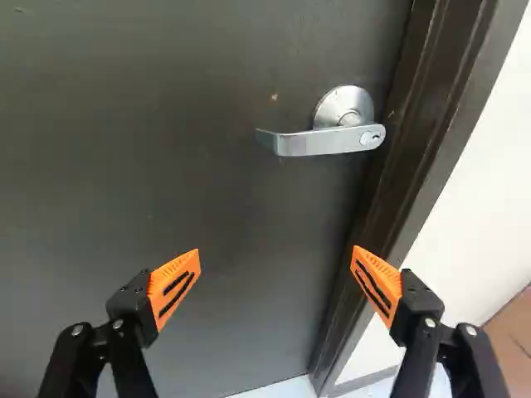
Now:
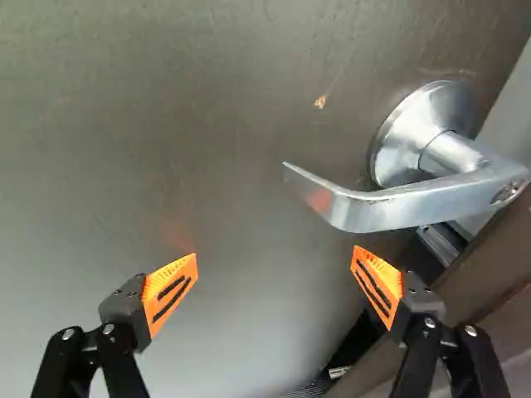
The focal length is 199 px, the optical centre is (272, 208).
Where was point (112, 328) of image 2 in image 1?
on the gripper
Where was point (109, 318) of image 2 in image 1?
on the gripper
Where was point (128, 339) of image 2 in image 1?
on the gripper
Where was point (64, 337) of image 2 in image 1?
on the gripper
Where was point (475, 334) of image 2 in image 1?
on the gripper
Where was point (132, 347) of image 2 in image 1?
on the gripper
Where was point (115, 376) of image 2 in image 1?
on the gripper
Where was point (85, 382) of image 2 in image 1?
on the gripper
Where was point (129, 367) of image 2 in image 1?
on the gripper
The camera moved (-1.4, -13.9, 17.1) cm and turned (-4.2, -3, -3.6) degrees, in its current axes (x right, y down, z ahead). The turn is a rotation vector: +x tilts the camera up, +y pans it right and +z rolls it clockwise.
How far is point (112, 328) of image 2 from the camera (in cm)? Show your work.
In image 1: it moves with the camera, so can't triangulate
Estimated depth ≈ 9.8 cm
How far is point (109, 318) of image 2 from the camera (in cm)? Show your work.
In image 1: it moves with the camera, so can't triangulate
Estimated depth ≈ 9.9 cm
